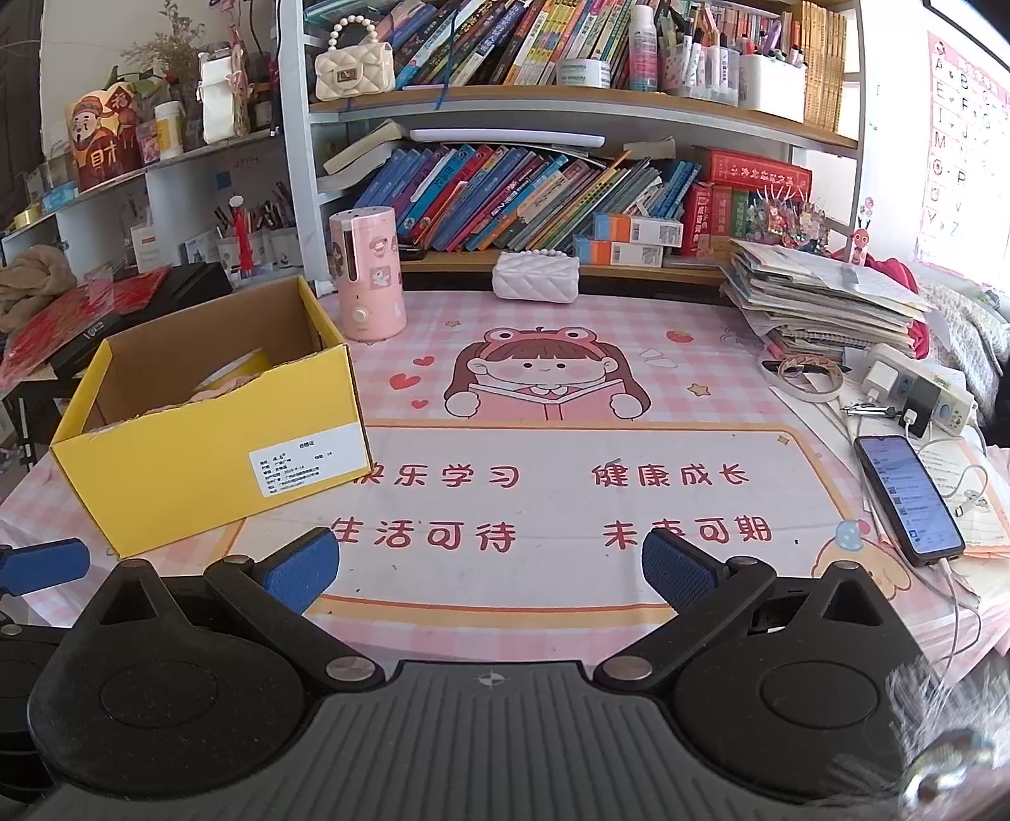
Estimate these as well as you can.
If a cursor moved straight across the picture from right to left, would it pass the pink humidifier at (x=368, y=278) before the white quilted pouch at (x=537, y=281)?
no
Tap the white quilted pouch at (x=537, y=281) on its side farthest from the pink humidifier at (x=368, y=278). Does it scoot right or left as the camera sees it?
left
